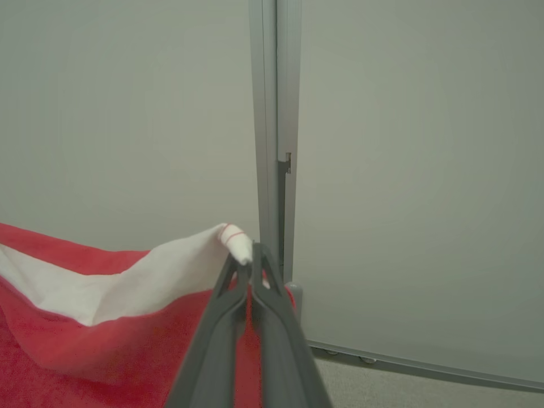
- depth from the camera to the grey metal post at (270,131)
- 47.7 centimetres
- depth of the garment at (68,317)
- 16.5 centimetres
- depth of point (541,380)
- 54.6 centimetres
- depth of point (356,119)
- 43.8 centimetres
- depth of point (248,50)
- 43.3 centimetres
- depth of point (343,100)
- 43.2 centimetres
